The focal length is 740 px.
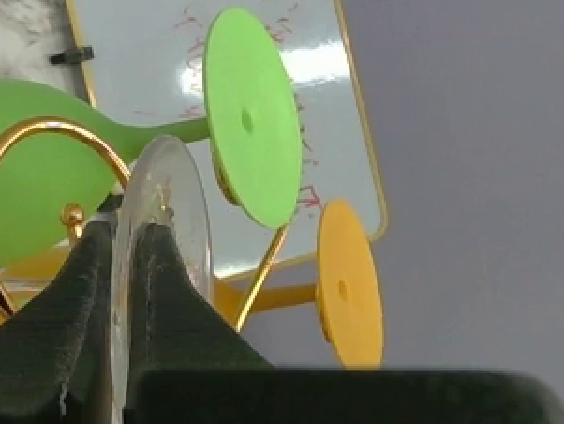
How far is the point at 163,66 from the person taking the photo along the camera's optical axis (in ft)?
2.38

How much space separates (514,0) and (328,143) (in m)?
0.29

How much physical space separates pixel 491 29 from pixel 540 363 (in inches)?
15.33

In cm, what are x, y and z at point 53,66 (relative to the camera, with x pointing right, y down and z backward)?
(-22.4, -14.3, -69.2)

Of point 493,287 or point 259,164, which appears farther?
point 493,287

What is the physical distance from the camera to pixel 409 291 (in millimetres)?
960

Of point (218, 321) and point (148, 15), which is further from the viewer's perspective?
point (148, 15)

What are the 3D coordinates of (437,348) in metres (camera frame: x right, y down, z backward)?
(0.186, 0.164, -0.957)

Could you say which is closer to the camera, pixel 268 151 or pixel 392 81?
pixel 268 151

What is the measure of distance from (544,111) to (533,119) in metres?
0.01

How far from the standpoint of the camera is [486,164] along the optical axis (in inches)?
35.65

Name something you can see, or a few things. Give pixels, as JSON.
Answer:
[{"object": "gold ring", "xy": [38, 139]}]

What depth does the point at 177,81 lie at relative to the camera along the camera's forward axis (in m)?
0.73

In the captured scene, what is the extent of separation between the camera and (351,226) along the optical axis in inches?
13.42

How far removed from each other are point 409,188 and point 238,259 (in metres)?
0.28

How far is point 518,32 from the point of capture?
872mm

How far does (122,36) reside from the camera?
2.331 feet

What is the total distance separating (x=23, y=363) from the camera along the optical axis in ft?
0.26
